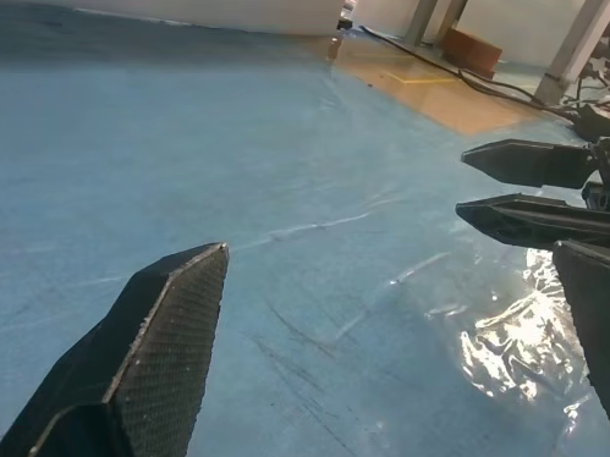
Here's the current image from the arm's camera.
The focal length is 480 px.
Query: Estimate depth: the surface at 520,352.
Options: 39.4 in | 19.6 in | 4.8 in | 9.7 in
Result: 9.7 in
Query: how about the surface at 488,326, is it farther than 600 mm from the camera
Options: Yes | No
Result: No
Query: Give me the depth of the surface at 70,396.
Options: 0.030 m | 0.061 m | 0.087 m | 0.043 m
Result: 0.061 m
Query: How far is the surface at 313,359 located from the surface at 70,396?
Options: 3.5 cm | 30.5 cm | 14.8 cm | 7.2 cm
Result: 14.8 cm
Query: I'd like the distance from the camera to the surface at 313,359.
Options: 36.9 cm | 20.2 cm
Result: 20.2 cm
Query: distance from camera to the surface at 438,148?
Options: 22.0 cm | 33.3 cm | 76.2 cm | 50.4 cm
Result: 50.4 cm
